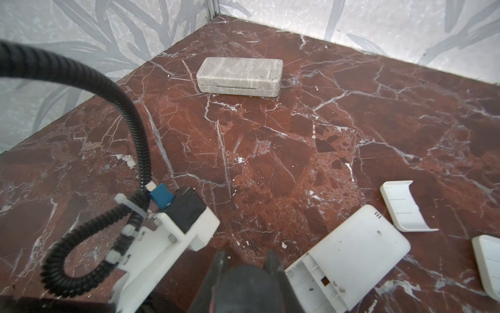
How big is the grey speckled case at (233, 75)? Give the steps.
Actual size ≈ 15.9 cm
Edge pixels: (196, 74), (281, 78)
Apparent size = sqrt((281 - 196)^2 + (78 - 74)^2) = 85 px
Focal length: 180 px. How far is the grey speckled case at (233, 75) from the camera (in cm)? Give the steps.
Depth = focal length * actual size / apparent size = 180 * 15.9 / 85 = 33.7 cm
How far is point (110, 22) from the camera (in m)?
0.425
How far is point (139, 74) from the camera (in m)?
0.421
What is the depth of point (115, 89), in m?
0.097
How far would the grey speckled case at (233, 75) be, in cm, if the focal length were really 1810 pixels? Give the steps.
Depth = focal length * actual size / apparent size = 1810 * 15.9 / 85 = 338.6 cm
